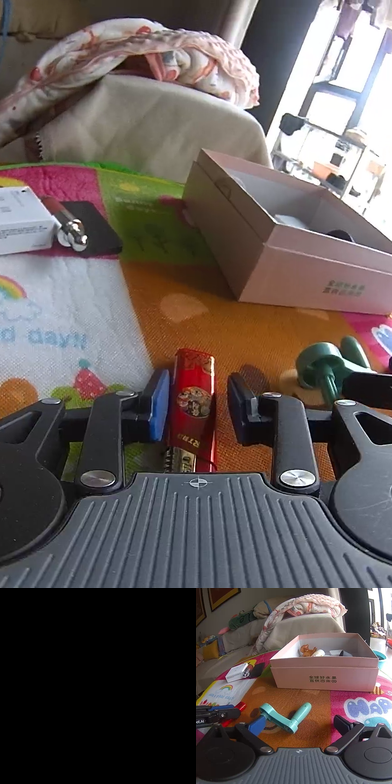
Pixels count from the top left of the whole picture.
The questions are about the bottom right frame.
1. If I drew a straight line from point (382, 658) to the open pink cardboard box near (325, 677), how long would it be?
I get 142.6 centimetres.
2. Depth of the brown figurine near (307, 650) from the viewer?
Roughly 33.2 centimetres from the viewpoint.
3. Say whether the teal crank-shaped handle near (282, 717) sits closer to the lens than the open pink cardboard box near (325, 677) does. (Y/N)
Y
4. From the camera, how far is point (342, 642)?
30.9 centimetres from the camera.
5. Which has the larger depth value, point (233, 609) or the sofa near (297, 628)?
That's point (233, 609).
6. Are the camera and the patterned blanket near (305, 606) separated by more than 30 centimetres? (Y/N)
Y
